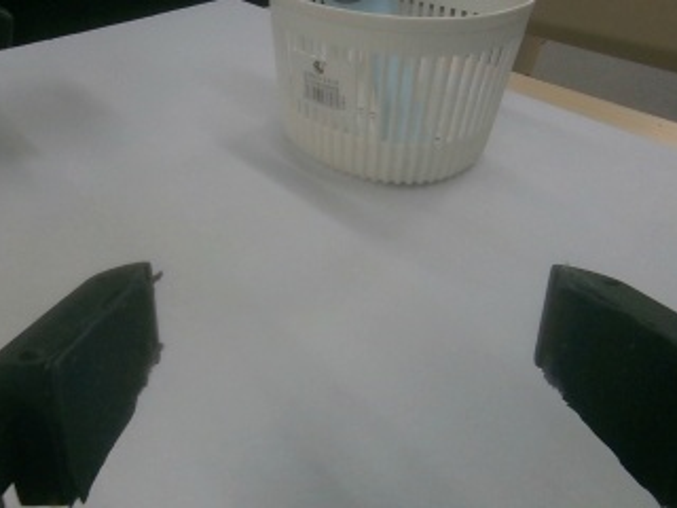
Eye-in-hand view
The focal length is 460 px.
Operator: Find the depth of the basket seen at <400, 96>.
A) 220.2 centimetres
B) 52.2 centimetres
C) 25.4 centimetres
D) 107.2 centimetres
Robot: C
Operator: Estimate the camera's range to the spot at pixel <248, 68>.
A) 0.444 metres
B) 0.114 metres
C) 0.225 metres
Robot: A
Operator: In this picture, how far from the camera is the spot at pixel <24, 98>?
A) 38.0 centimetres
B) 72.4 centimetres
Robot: A
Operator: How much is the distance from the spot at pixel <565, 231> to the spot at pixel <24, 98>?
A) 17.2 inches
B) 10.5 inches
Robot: A
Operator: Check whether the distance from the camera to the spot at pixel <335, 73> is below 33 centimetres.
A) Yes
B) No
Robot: A
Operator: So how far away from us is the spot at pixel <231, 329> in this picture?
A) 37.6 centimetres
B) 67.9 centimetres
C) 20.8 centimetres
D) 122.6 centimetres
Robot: C
